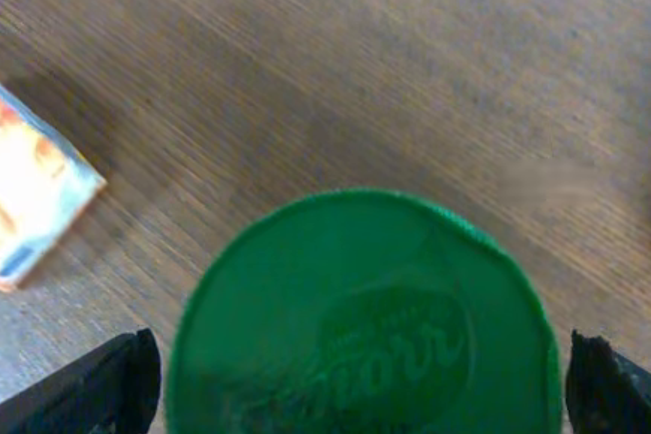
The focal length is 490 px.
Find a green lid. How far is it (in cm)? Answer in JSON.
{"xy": [365, 347], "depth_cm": 8.1}
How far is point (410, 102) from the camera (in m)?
0.190
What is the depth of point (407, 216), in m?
0.086
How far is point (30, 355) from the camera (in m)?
0.161
